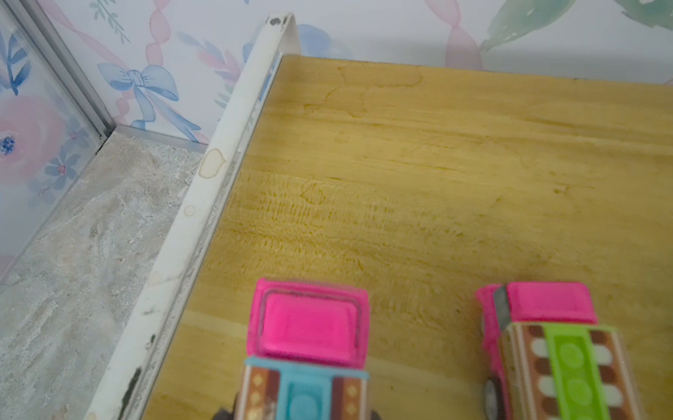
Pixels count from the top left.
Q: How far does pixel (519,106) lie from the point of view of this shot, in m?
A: about 0.189m
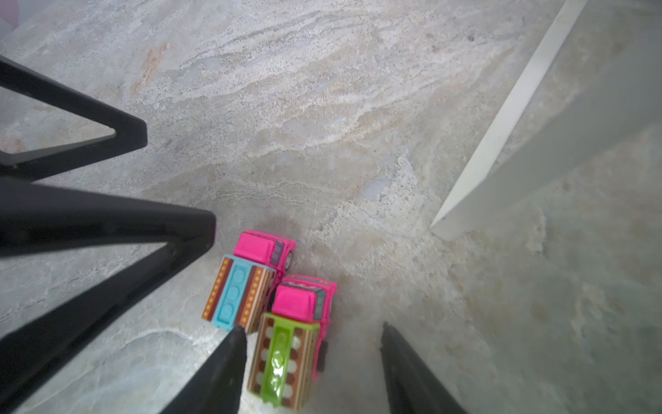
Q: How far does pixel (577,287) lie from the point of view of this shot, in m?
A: about 0.117m
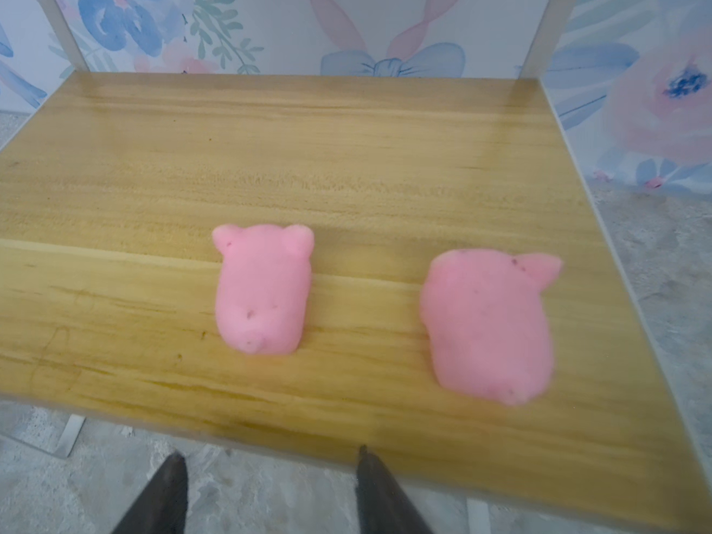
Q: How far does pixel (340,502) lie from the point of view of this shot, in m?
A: about 0.242m
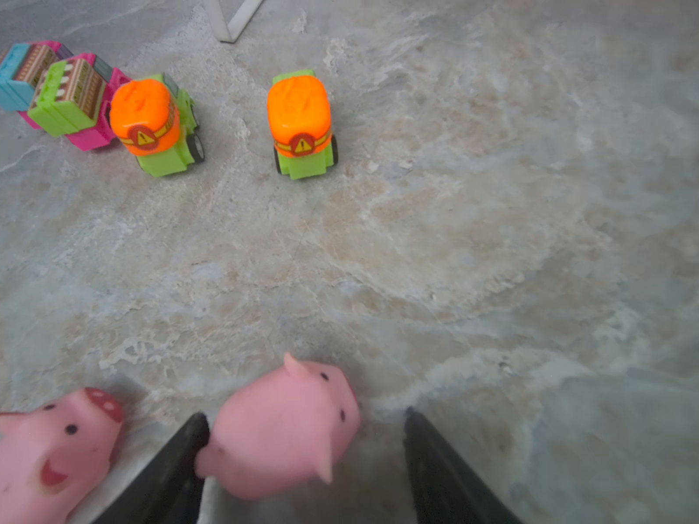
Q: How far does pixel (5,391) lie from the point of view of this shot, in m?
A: about 0.099m
